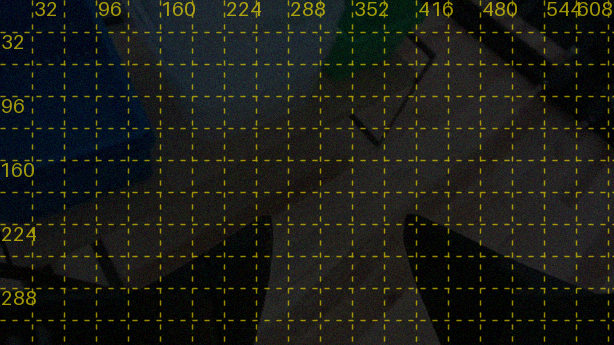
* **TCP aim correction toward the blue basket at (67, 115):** 0.20 meters to the left, 0.02 meters up.
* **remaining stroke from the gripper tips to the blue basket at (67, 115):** 0.14 meters.
